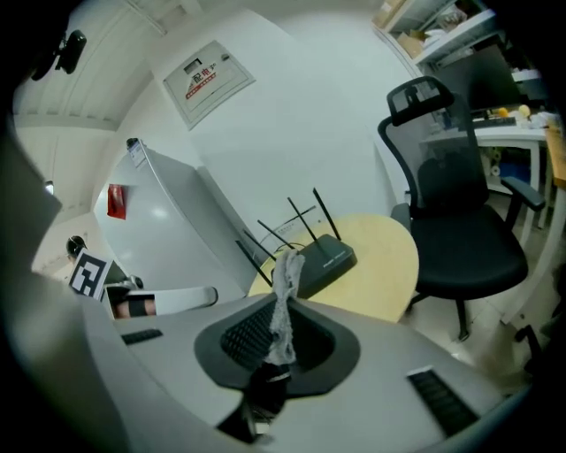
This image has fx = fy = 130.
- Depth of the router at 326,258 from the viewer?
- 0.362 meters
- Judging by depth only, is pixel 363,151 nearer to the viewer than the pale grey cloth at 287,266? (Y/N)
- N
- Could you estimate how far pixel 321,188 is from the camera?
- 0.713 meters
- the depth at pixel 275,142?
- 0.649 meters
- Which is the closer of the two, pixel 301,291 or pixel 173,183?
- Pixel 301,291
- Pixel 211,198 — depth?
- 0.920 meters
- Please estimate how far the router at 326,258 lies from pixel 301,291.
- 0.116 meters
